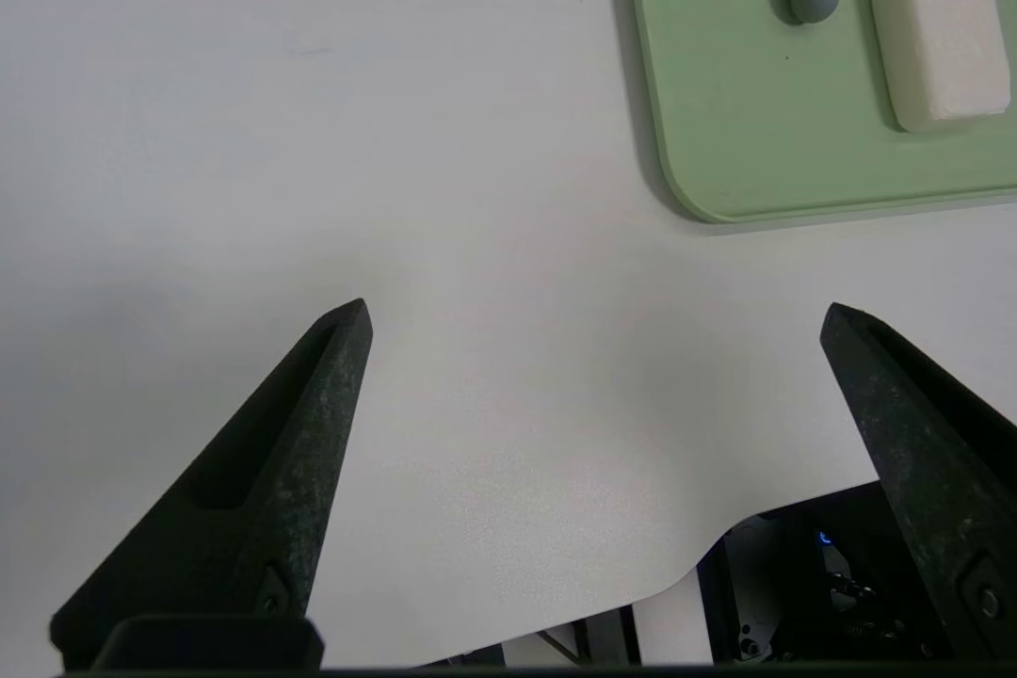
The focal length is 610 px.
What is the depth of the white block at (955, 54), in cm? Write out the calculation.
Actual span ~ 6.4 cm
Edge pixels: (884, 69), (1004, 45)
Span in the image = sqrt((1004 - 884)**2 + (69 - 45)**2) = 122 px
Depth = focal length * actual span / span in the image = 610 * 6.4 / 122 = 32.0 cm
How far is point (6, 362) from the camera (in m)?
0.217
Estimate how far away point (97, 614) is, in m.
0.063
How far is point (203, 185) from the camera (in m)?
0.239
